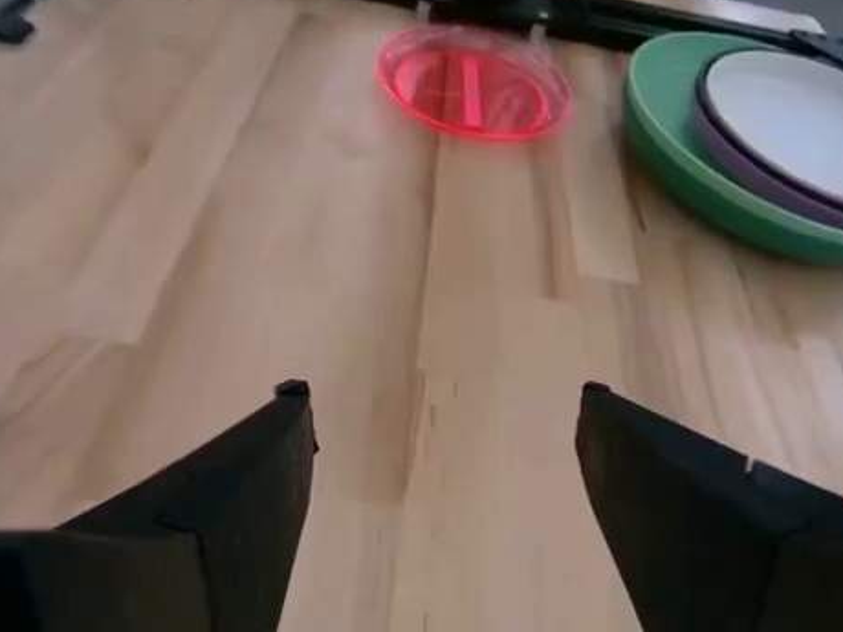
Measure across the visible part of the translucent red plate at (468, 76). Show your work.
Physical size ≈ 15.8 cm
Opposite edges: (377, 57), (569, 107)
Size in the image = √((569 − 377)² + (107 − 57)²) = 198 px
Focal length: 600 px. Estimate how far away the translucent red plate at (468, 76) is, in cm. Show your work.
Distance from the camera = focal length × physical size ÷ size in the image = 600 × 15.8 ÷ 198 = 47.9 cm
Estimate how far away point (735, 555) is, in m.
0.065
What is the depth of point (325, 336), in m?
0.309
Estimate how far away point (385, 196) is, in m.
0.384
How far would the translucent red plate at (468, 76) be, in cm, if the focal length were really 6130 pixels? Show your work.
Distance from the camera = focal length × physical size ÷ size in the image = 6130 × 15.8 ÷ 198 = 489.2 cm
